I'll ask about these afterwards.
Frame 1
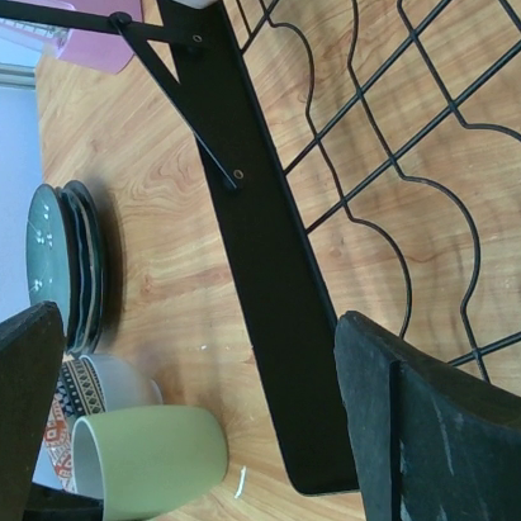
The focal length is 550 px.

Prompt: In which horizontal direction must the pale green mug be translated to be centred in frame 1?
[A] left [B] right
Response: B

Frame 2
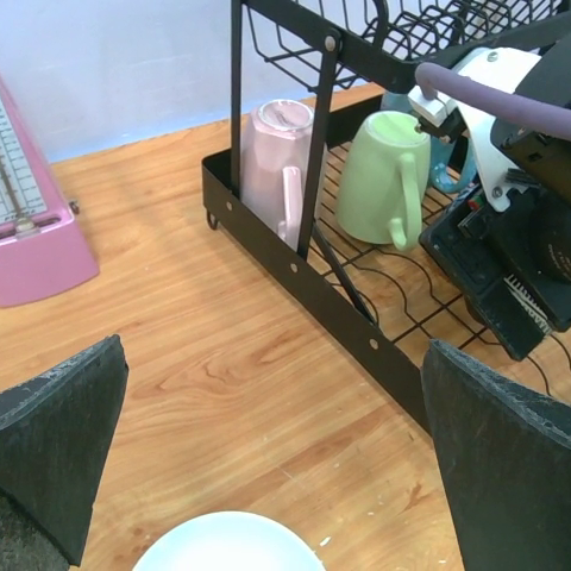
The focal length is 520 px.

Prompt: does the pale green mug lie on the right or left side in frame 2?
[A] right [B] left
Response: A

